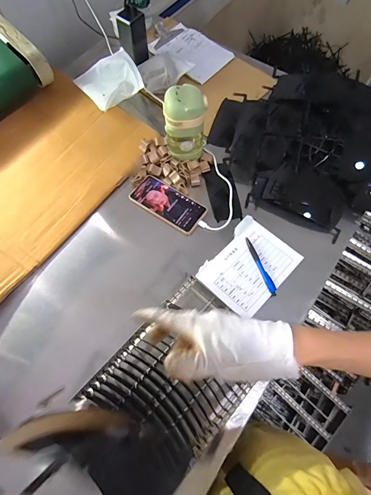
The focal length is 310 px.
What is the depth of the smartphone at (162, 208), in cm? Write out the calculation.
Opposite edges: (137, 185), (198, 222)
Real span across the view ≈ 15.2 cm
Span in pixels = √((198 − 137)² + (222 − 185)²) = 71 px
Depth = focal length × real span ÷ span in pixels = 310 × 15.2 ÷ 71 = 66.4 cm
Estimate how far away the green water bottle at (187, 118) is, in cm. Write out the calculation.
Opposite edges: (185, 84), (185, 161)
Real span across the view ≈ 16.3 cm
Span in pixels = 161 − 84 = 77 px
Depth = focal length × real span ÷ span in pixels = 310 × 16.3 ÷ 77 = 65.6 cm
